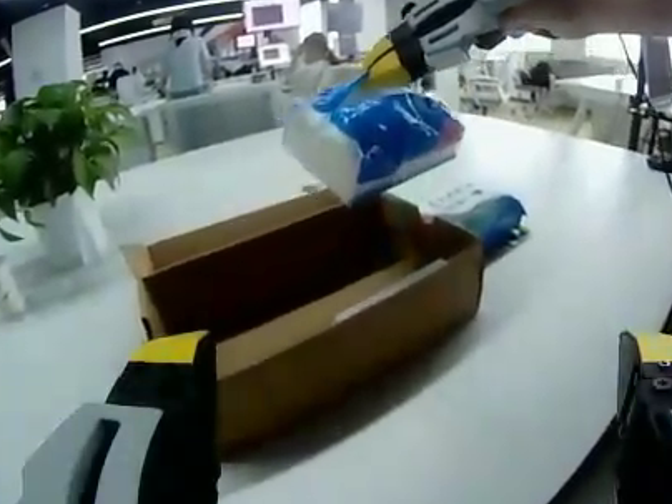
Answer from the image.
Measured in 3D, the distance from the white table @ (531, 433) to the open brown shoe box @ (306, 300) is 263 mm.
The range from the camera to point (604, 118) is 1688 mm.
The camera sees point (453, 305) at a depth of 300 mm.
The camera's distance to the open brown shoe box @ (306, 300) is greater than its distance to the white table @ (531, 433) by 179 mm.
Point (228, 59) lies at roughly 5098 mm from the camera.
